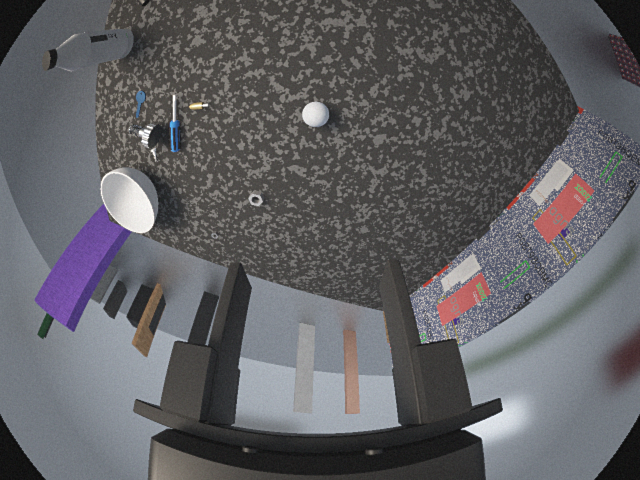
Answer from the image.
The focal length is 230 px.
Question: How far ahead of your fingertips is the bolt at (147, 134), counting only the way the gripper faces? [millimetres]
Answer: Approx. 267 millimetres.

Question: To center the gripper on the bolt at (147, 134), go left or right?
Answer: That's left.

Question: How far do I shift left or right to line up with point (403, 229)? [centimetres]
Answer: From here, 19.1 centimetres to the right.

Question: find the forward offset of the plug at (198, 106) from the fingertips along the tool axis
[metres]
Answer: Around 0.297 metres forward.

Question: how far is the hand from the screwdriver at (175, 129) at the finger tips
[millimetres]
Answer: Something like 383 millimetres.

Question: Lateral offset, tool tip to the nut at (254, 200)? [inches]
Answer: Something like 4.9 inches to the left.

